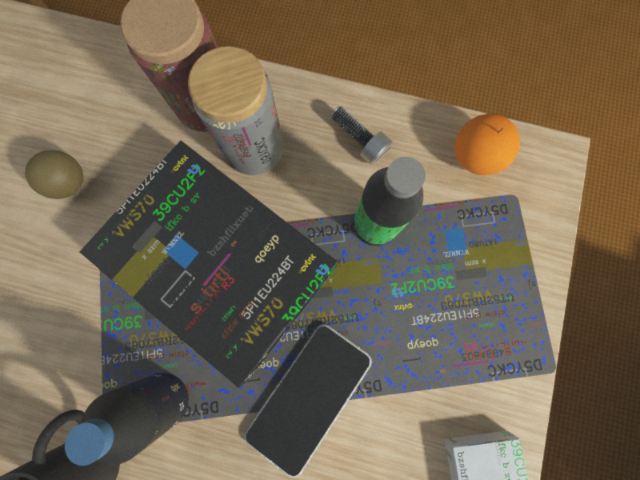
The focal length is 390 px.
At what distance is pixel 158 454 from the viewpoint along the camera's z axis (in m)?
0.426

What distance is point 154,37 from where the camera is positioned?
351 millimetres

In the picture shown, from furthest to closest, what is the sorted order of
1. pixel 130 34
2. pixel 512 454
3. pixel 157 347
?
pixel 157 347
pixel 512 454
pixel 130 34

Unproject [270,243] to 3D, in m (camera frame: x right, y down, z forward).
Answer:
(-0.053, 0.004, 0.409)

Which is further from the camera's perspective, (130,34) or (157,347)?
(157,347)

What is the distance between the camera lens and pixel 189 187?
1.379 ft

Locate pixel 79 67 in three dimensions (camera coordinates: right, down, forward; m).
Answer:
(-0.317, -0.227, 0.512)

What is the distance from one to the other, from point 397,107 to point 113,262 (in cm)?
38.2

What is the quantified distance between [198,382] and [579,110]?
1.512 m

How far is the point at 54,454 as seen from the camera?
0.364 m

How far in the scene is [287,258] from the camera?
1.332 ft

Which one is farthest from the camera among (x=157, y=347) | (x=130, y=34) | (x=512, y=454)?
(x=157, y=347)

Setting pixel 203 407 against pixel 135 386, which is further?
pixel 203 407

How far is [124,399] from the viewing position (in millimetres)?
334

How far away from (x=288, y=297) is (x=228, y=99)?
19.7 cm

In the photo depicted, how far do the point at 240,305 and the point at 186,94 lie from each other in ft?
0.744

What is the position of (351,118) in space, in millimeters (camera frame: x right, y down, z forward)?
(38, -146, 468)

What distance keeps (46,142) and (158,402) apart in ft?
1.191

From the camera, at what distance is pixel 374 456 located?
16.73 inches

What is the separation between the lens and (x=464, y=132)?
44.3 cm

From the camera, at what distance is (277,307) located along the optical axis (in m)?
0.397

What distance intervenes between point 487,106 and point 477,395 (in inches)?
46.88

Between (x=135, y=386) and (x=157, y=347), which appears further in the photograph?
(x=157, y=347)
